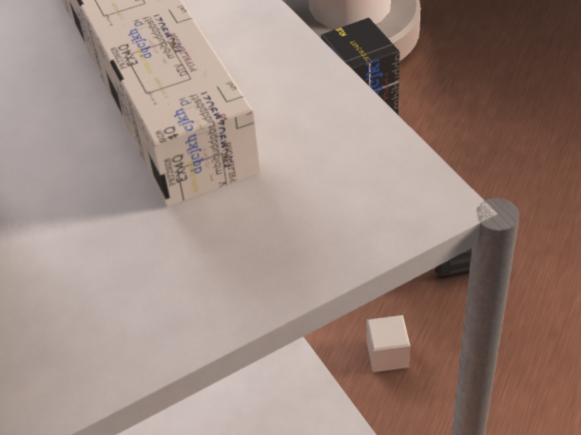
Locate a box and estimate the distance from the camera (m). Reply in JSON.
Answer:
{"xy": [150, 57], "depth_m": 0.453}

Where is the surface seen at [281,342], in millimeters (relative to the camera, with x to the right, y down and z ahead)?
(-3, 49, 409)

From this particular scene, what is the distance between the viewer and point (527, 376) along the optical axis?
0.762 meters

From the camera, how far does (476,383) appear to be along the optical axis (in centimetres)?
51.3

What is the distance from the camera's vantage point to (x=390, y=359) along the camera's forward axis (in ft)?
2.496

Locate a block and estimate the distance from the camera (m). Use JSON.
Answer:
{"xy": [388, 343], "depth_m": 0.752}

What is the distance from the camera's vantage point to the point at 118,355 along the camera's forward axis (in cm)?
39.6

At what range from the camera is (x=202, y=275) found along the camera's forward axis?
1.377 ft

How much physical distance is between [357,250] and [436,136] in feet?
1.727

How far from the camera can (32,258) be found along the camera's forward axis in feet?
1.414

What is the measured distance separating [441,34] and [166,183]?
2.119ft

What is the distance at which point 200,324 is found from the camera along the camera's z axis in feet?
1.325

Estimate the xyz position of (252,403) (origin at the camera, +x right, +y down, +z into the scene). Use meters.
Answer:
(-0.027, 0.132, 0.742)

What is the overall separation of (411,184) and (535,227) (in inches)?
17.18

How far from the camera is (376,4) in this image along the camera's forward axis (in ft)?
3.185
